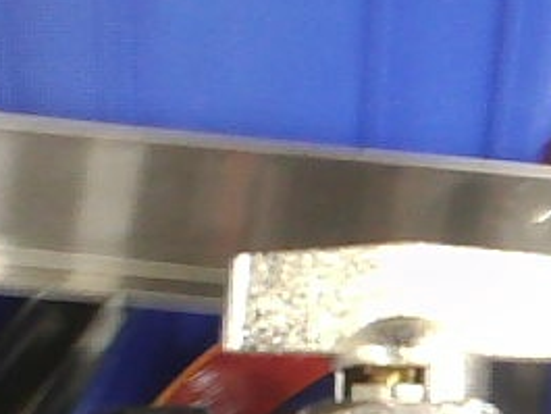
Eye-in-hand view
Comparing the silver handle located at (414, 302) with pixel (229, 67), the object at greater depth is pixel (229, 67).
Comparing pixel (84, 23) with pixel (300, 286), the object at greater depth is pixel (84, 23).
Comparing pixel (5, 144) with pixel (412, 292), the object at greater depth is pixel (5, 144).
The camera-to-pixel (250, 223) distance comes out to 53.5 centimetres.
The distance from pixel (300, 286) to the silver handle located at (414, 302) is 1.2 centimetres.
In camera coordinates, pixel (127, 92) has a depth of 52.5 centimetres.
